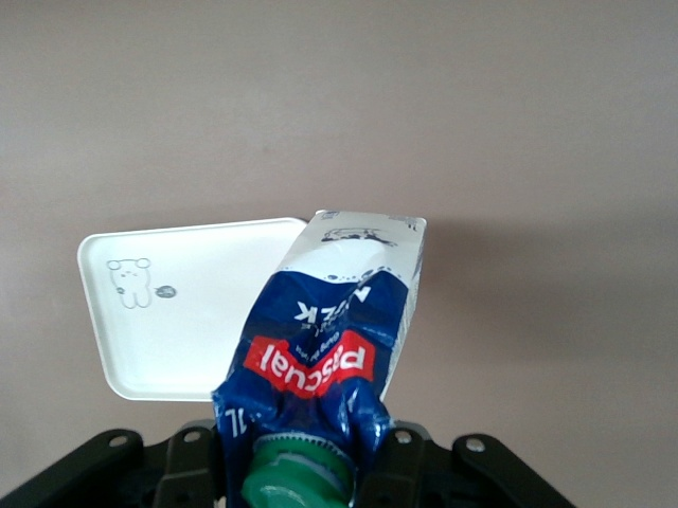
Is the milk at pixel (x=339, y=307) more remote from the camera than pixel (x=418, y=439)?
Yes

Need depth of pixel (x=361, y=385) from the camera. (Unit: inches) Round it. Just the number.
5

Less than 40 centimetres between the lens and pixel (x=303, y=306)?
Yes

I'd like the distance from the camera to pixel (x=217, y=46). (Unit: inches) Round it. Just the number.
17

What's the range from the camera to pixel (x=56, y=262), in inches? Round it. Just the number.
21

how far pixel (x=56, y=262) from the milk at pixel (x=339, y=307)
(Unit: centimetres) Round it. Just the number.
52

